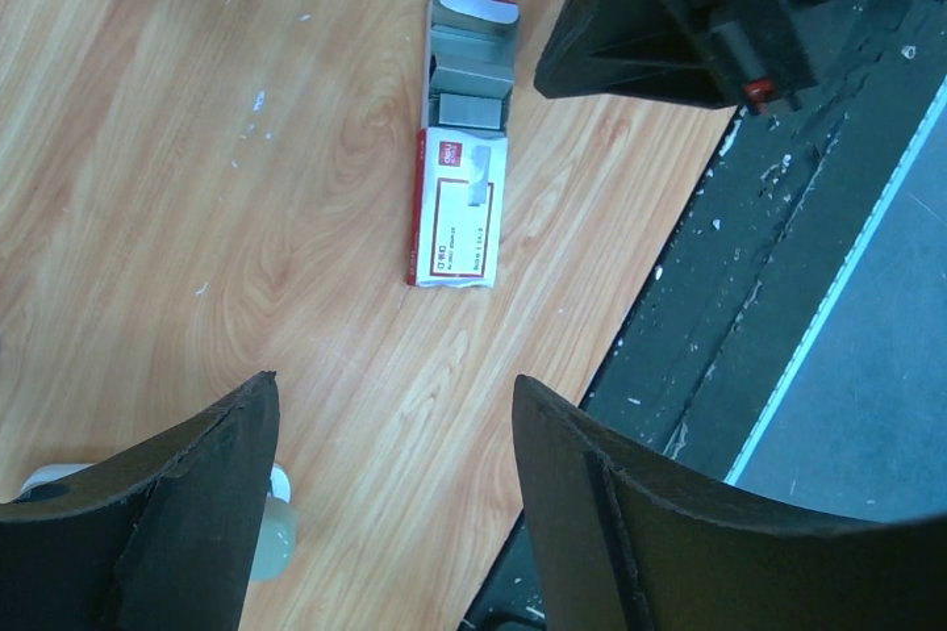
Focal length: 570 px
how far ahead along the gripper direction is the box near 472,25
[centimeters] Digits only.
16.7
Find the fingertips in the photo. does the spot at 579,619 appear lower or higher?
lower
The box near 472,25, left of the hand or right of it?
right
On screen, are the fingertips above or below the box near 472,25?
below
